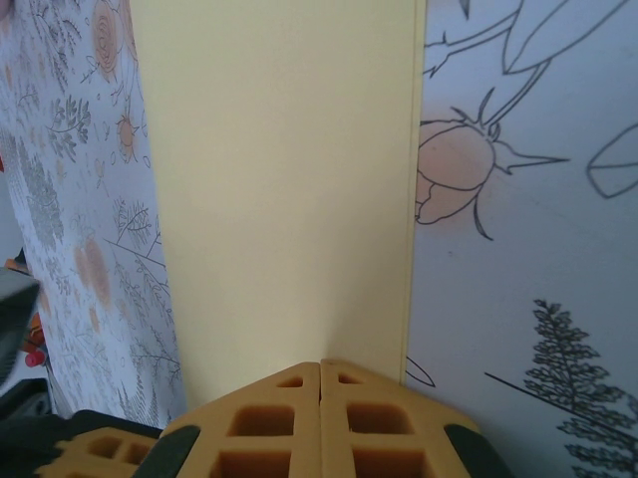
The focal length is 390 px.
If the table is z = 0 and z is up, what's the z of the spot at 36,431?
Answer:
Its height is 5.2 centimetres.
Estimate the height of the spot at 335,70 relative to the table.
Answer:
Its height is 0.0 centimetres.
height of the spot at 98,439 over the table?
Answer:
It's 3.6 centimetres up.
